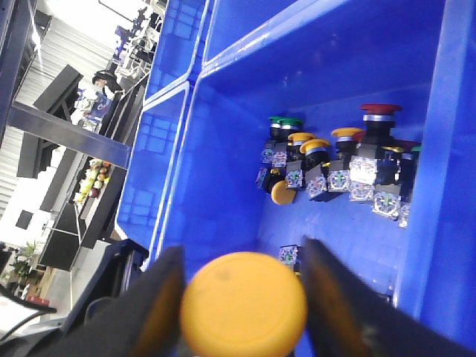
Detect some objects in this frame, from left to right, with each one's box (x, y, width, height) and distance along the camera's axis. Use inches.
blue plastic bin: [116, 82, 77, 169]; 38.3 in
blue plastic bin: [144, 0, 69, 103]; 38.8 in
blue plastic bin: [154, 0, 322, 349]; 14.7 in

